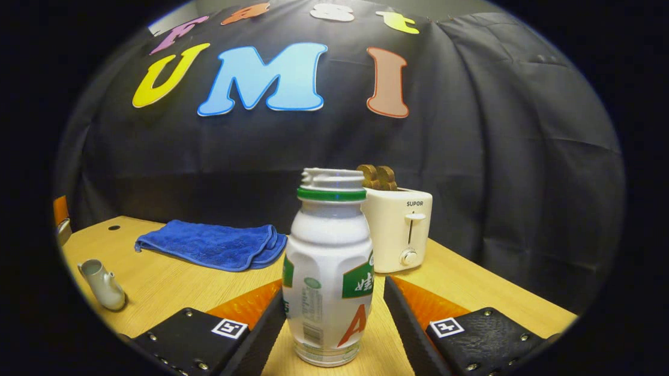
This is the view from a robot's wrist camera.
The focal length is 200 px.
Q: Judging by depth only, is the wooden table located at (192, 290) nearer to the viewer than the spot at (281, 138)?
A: yes
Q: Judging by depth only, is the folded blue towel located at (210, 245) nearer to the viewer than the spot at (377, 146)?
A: yes
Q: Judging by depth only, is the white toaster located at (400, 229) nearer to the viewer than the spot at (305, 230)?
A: no
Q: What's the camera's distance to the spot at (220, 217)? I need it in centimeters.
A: I'd estimate 46.6 cm.
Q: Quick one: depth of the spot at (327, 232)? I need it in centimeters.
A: 9.1 cm, roughly.
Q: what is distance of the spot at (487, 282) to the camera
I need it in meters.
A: Its depth is about 0.233 m.
